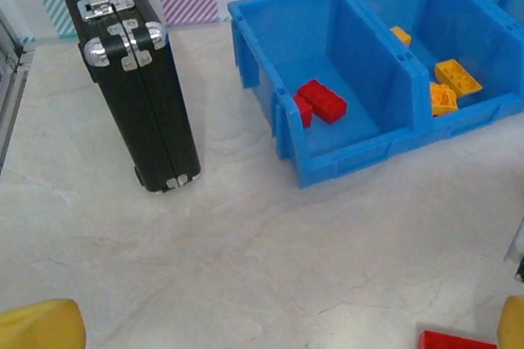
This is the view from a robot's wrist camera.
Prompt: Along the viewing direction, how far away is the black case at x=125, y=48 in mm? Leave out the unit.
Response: 314

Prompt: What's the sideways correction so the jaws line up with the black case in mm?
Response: left by 123

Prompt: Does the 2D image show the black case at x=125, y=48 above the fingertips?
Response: yes

